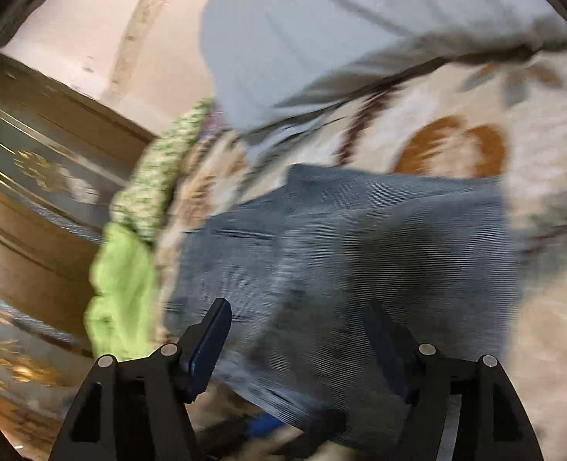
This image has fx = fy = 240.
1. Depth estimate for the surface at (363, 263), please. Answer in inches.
6.2 in
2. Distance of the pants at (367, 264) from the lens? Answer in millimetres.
155 mm
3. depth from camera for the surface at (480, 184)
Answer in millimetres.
121 mm
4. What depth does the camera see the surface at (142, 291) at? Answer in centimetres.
50.7 cm
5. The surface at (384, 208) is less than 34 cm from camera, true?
Yes
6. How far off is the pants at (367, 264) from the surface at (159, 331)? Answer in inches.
16.7 in
